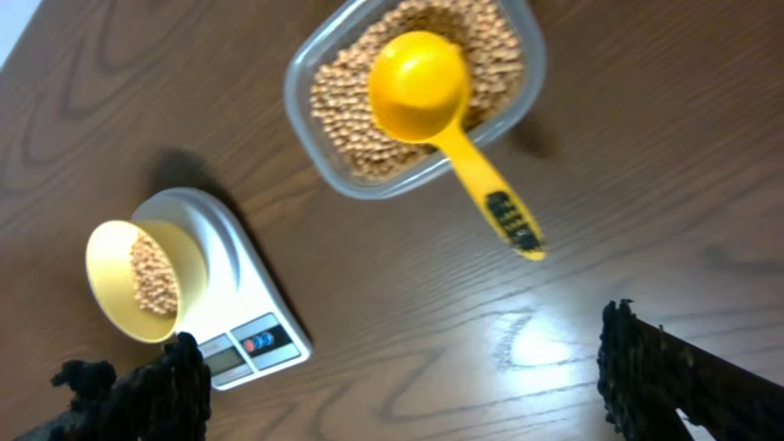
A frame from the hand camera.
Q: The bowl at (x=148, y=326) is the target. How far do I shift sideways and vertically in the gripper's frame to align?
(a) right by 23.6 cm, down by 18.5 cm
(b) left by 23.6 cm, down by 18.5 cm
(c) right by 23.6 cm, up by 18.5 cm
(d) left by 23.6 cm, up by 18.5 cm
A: (b) left by 23.6 cm, down by 18.5 cm
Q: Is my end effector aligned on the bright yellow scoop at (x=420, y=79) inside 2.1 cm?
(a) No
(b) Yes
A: (a) No
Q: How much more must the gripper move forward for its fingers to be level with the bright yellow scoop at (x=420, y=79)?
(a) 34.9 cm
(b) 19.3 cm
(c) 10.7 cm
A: (b) 19.3 cm
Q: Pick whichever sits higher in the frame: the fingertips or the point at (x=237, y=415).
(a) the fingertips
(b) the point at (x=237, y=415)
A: (a) the fingertips
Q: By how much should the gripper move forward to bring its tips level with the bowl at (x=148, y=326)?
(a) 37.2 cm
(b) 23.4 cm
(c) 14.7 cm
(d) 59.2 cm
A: (b) 23.4 cm
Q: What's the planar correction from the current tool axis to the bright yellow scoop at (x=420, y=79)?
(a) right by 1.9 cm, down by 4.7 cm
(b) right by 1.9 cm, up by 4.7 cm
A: (b) right by 1.9 cm, up by 4.7 cm
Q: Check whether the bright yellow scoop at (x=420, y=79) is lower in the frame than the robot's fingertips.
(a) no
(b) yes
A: (a) no
